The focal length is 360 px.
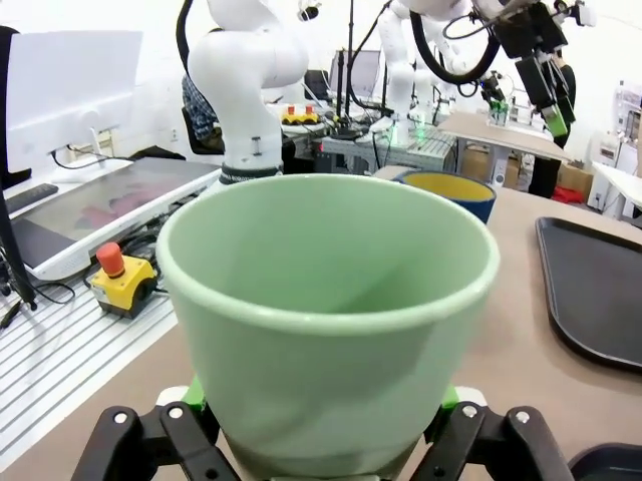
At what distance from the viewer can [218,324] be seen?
0.061 metres

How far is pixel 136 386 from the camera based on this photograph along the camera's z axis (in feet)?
0.743

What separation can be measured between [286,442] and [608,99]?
5301 mm

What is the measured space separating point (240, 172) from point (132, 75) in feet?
2.809

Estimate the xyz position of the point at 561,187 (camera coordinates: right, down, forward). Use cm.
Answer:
(287.7, -73.6, 364.9)

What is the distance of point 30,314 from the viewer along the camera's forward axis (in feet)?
1.529

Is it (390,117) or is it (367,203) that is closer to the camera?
(367,203)

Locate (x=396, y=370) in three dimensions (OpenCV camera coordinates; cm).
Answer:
(1.4, 2.2, 6.3)

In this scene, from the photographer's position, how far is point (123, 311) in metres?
0.482

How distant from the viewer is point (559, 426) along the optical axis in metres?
0.197

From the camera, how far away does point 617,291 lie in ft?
1.126

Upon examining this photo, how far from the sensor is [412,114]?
7.368 ft

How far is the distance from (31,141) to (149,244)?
0.523 meters

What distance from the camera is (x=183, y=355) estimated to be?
0.850 feet

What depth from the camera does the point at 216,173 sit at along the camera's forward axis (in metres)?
0.913

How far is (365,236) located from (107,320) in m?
0.510

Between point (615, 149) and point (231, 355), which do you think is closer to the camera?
point (231, 355)

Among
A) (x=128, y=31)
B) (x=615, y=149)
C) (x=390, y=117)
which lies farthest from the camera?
(x=615, y=149)

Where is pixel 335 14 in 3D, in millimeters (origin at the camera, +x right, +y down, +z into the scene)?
(147, -2593, 3412)

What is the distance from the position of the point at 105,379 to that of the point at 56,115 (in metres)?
0.833

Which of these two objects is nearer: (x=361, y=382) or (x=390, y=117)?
(x=361, y=382)

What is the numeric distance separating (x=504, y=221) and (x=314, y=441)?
0.541 metres

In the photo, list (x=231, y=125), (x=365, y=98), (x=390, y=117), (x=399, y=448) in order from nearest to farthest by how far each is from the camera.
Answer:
(x=399, y=448), (x=231, y=125), (x=390, y=117), (x=365, y=98)
